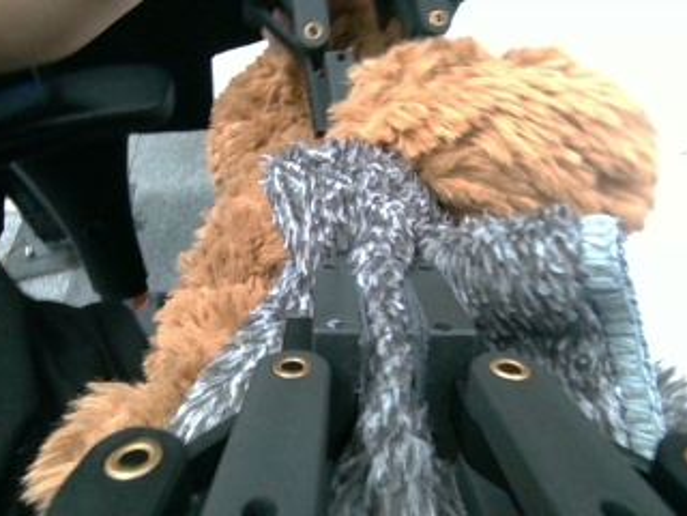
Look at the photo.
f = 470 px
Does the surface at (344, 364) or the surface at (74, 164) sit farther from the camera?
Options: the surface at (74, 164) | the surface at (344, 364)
the surface at (74, 164)
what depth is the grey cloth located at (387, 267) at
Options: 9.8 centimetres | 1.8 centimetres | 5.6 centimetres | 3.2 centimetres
9.8 centimetres
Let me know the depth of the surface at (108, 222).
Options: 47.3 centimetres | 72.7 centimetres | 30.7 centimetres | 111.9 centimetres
47.3 centimetres
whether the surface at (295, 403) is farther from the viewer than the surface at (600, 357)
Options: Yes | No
No
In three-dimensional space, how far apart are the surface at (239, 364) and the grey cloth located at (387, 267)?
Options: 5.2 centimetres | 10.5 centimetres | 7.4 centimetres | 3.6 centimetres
3.6 centimetres
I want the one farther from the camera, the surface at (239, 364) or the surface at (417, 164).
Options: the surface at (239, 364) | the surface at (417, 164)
the surface at (417, 164)
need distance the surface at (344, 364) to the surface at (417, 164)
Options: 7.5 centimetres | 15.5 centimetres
7.5 centimetres
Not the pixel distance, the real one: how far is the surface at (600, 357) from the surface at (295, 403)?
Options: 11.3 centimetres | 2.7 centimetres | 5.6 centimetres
5.6 centimetres
